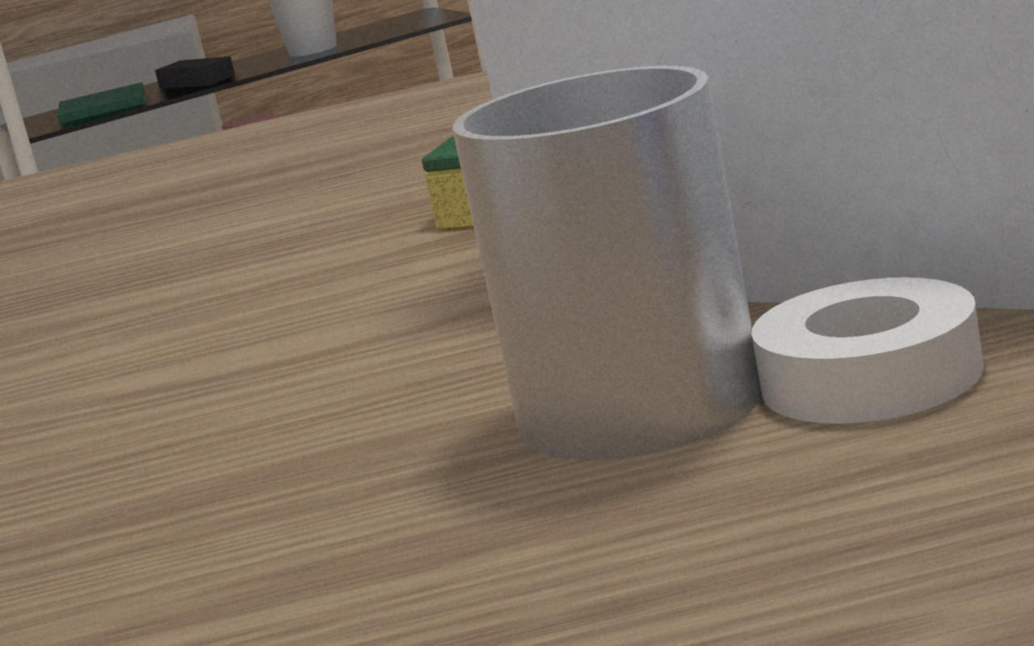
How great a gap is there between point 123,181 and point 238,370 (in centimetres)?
37.9

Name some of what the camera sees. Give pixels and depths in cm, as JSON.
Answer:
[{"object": "mug", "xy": [611, 261], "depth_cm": 50.6}]

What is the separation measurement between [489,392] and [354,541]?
10.1cm

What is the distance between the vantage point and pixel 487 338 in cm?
64.5

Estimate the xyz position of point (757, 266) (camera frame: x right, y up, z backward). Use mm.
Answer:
(78, 18, -619)

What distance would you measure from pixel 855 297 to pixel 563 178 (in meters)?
0.105

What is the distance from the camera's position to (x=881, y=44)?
56.4 centimetres

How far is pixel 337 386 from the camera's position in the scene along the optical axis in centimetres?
63.0

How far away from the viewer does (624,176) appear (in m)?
0.499

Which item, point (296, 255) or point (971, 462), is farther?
point (296, 255)

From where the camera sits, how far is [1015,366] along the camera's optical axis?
1.736 feet

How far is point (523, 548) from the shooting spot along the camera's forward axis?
482 millimetres

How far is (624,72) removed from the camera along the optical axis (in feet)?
1.824

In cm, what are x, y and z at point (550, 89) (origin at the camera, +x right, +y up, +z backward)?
(1.0, 6.8, -56.0)

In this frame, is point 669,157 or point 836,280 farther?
point 836,280

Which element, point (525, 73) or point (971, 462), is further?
point (525, 73)

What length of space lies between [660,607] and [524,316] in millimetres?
112

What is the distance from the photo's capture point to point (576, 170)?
1.635 feet
